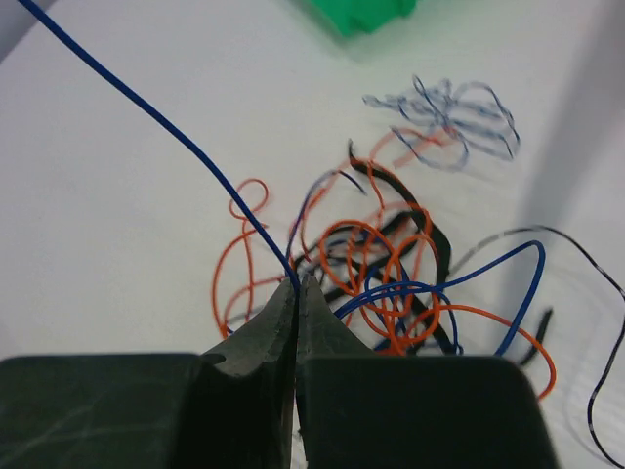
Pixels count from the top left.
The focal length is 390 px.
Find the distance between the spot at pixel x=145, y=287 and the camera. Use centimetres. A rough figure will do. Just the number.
27
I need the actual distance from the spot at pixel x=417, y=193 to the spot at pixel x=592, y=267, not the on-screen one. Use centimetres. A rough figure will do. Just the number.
10
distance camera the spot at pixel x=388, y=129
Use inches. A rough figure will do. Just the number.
10
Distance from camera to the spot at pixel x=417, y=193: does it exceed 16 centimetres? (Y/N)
Y.
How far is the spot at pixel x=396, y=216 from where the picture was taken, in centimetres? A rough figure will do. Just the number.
23
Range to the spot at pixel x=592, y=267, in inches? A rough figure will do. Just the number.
7
